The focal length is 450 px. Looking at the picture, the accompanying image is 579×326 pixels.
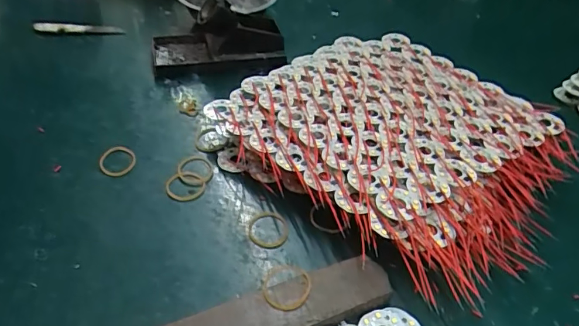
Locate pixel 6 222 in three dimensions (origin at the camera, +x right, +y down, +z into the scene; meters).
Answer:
(-0.212, 0.045, 0.339)

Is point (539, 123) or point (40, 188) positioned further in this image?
point (539, 123)

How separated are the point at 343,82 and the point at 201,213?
189 millimetres

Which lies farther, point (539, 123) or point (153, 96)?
point (153, 96)

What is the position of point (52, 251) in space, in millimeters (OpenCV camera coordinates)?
(-168, 63, 321)

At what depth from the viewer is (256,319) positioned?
0.28 metres

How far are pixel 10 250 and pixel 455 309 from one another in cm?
31.3

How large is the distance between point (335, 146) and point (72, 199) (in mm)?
214

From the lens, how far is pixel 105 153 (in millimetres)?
392

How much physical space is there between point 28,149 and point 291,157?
0.23m

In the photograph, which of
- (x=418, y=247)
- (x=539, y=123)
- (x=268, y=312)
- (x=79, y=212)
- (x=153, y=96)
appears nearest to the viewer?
(x=268, y=312)

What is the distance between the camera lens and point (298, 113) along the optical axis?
40.1 centimetres

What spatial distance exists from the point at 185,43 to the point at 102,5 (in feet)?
0.77

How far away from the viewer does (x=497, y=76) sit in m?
0.76

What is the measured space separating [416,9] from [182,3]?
46.4cm

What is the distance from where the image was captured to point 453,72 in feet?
1.52

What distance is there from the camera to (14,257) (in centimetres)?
31.8

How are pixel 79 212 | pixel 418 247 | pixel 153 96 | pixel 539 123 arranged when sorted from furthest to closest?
pixel 153 96 → pixel 539 123 → pixel 79 212 → pixel 418 247

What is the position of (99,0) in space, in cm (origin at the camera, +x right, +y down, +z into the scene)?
(-28.4, -24.2, 67.5)

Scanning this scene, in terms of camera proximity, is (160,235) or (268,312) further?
(160,235)

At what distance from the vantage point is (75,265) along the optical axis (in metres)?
0.31

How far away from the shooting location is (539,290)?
1.065 feet

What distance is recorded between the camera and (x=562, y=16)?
2.358ft
